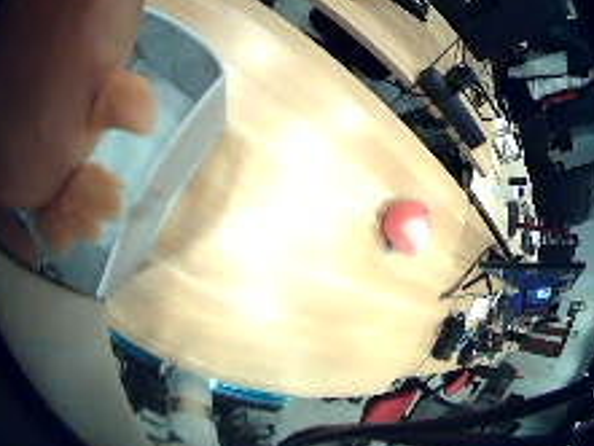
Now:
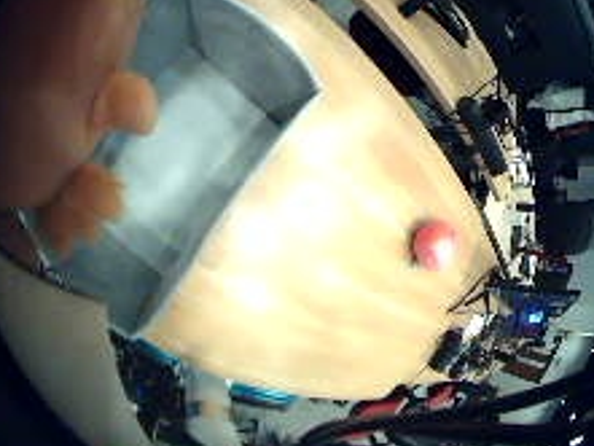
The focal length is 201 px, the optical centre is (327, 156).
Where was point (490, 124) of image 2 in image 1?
[458, 94]
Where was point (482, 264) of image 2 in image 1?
[476, 245]
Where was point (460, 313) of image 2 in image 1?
[459, 297]
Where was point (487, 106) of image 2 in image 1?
[451, 75]
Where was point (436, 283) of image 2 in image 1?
[423, 268]
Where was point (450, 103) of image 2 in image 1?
[409, 77]
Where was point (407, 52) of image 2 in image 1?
[355, 33]
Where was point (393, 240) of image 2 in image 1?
[363, 226]
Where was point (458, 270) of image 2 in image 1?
[446, 252]
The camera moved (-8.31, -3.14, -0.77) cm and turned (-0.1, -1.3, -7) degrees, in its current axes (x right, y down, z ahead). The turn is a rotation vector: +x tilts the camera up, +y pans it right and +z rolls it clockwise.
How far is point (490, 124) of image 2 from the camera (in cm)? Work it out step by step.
Match in image 1: (458, 94)
Lens distortion: too large to triangulate
Depth by eye ~ 44.7 cm
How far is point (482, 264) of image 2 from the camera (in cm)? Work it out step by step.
Match in image 1: (476, 245)
Lens distortion: too large to triangulate
Depth by eye ~ 72.2 cm
